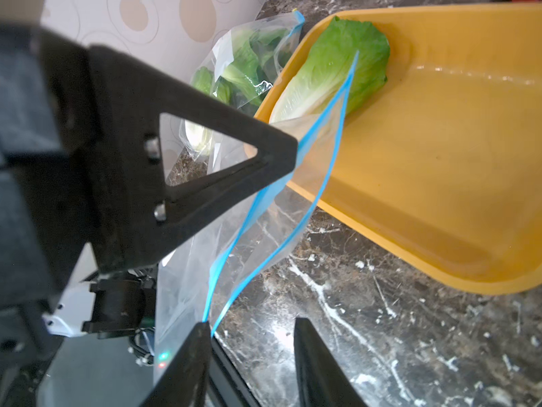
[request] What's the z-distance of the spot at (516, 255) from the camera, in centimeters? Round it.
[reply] 23cm
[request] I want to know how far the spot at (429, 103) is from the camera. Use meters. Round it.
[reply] 0.31m
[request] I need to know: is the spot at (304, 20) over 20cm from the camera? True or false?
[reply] True
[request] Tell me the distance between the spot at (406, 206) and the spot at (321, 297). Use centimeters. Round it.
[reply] 15cm
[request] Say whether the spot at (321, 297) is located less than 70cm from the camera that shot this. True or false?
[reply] True
